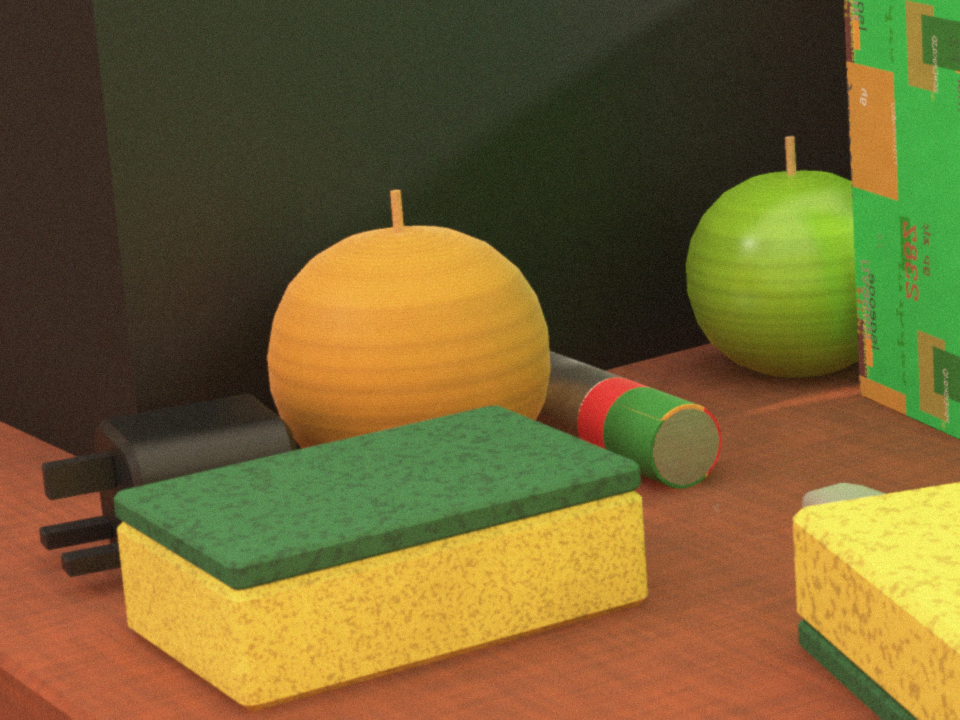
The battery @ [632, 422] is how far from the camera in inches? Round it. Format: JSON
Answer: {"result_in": 27}
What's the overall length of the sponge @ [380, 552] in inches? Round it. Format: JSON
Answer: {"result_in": 4}
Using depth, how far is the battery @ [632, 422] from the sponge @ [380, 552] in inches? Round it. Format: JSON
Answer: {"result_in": 5}
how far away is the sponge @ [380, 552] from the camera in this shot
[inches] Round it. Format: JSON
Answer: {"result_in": 23}
